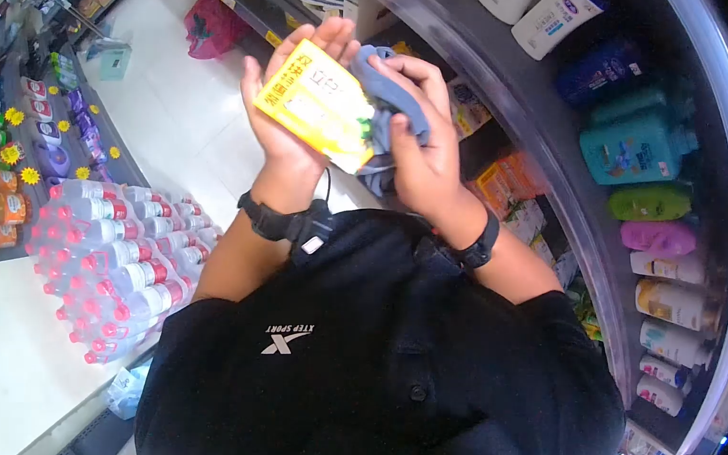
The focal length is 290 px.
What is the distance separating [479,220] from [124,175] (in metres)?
1.657

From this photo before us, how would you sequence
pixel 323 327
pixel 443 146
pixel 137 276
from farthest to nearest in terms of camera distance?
1. pixel 137 276
2. pixel 323 327
3. pixel 443 146

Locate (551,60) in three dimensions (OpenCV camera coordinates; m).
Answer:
(0.293, -0.247, 0.322)

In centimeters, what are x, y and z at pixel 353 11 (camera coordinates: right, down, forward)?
(-0.6, -41.9, 45.5)

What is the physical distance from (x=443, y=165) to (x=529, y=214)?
48.3 centimetres

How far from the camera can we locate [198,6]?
3.643ft

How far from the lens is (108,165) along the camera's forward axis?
1.070 metres

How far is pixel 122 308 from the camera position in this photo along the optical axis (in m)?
0.505

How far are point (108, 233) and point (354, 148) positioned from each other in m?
0.785

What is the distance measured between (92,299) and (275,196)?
66.2 centimetres

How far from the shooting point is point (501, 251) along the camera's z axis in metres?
0.319

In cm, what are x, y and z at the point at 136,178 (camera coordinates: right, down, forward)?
(-119.8, -27.1, 119.3)

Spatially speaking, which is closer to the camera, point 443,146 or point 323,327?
point 443,146

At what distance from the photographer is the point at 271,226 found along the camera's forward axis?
1.004ft

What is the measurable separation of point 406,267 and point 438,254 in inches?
1.62

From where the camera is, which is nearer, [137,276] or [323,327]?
[323,327]

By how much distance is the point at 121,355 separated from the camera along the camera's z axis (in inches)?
20.71

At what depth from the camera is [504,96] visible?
32.7cm

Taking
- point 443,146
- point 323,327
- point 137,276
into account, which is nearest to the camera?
point 443,146

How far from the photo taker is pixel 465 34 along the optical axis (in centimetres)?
29.8

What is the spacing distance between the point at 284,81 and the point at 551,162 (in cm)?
34.9

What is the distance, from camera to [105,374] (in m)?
0.496
